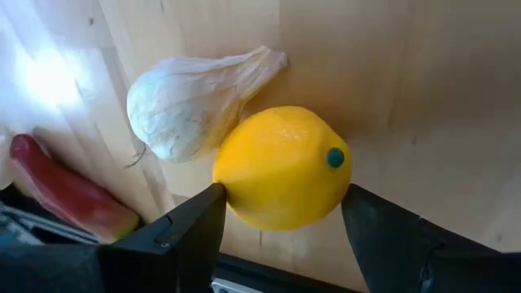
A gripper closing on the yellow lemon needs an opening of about 0.048 m.
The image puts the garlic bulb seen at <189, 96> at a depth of 0.102 m.
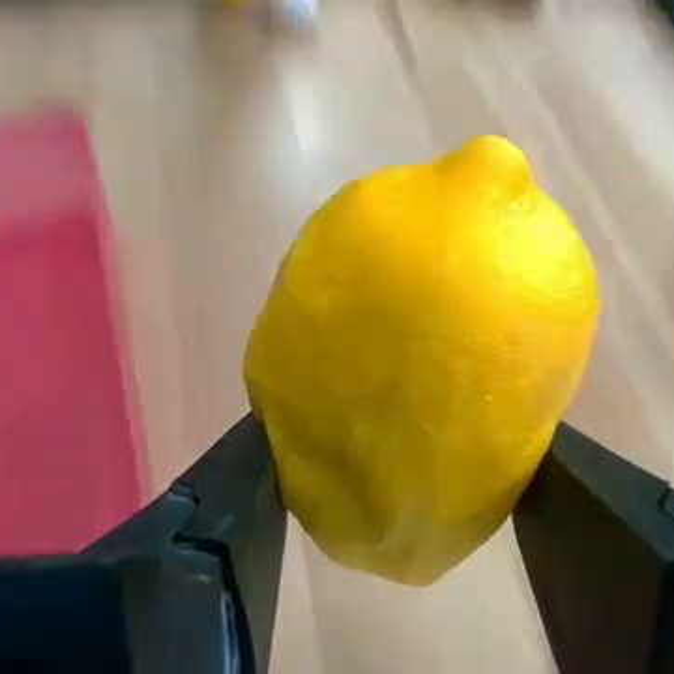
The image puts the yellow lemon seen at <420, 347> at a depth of 0.074 m.
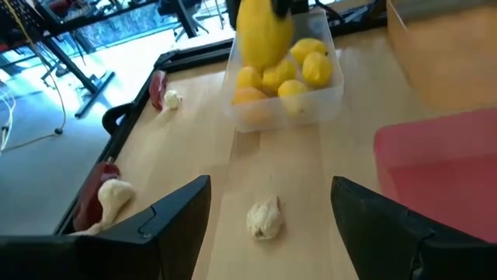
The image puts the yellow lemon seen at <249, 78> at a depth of 0.448 m.
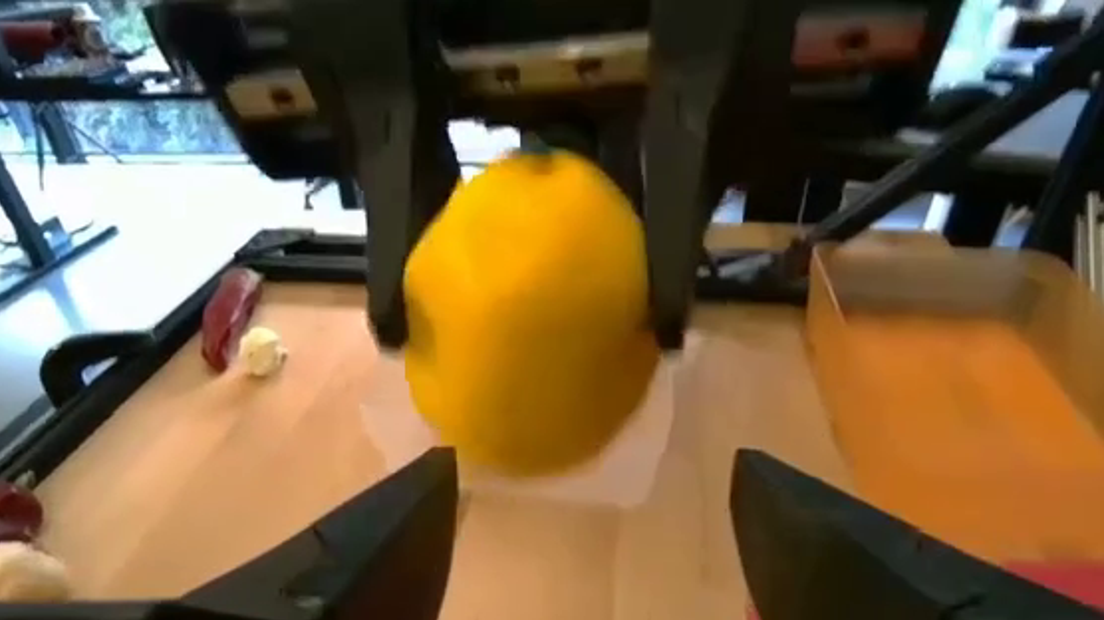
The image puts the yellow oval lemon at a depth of 0.098 m.
